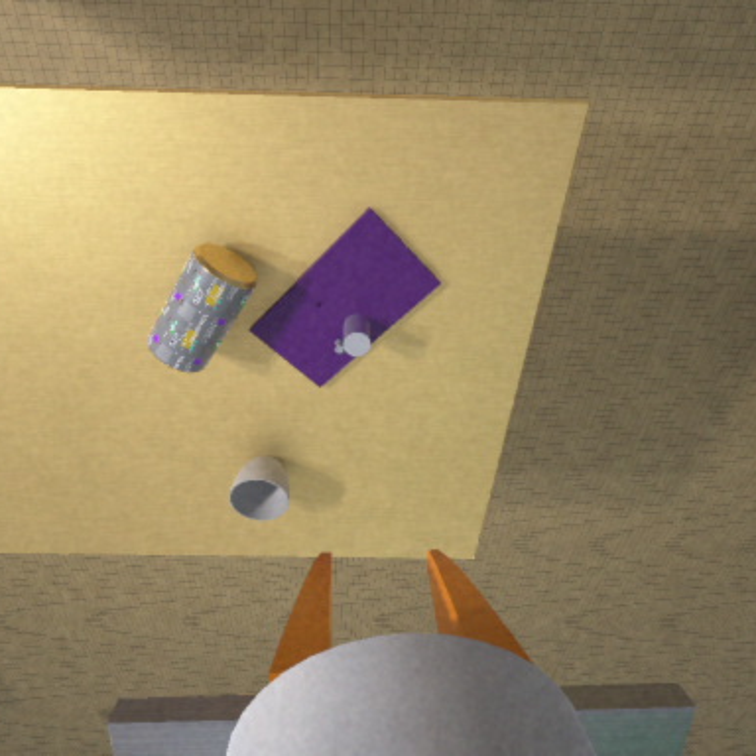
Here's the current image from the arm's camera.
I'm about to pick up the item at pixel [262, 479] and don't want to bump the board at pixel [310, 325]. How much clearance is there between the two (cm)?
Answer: About 13 centimetres
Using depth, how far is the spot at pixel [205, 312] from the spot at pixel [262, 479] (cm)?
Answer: About 23 centimetres
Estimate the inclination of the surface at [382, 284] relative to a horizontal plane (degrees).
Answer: About 0 deg
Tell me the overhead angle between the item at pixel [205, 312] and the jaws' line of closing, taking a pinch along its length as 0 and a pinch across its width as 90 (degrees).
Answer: About 55 deg
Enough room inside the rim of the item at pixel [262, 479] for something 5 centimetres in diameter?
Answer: Yes
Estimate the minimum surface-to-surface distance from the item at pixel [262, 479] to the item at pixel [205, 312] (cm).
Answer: About 15 centimetres
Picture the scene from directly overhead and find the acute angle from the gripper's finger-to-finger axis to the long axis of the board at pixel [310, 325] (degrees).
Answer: About 45 deg
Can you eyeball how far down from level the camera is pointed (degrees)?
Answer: About 57 deg
